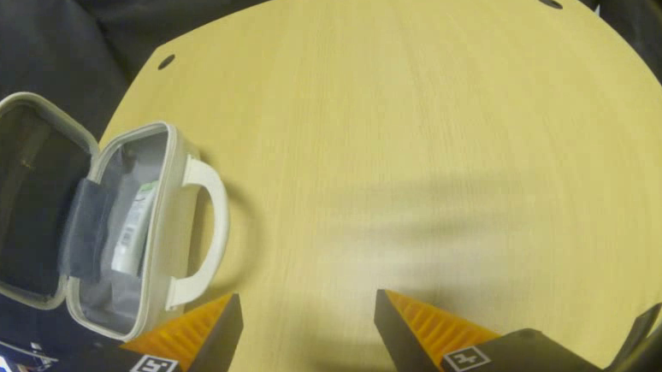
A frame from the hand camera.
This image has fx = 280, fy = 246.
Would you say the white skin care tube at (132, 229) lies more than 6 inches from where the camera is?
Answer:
yes
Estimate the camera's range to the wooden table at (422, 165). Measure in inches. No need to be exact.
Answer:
10 inches
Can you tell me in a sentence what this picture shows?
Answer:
An open white case with a handle and a white tube inside sits at the left of a light wooden table, with two orange and black gripper fingers at the bottom edge.
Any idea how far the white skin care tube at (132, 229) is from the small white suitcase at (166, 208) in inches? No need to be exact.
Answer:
5 inches
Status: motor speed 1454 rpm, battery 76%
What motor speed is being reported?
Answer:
1454 rpm
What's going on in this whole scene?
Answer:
A pale wood-look table fills most of the view, and much of it is empty. On the left is an open white case with a grey lining, holding a white tube. Dark material surrounds the table, and a gripper's two orange and black fingers reach in from the bottom.
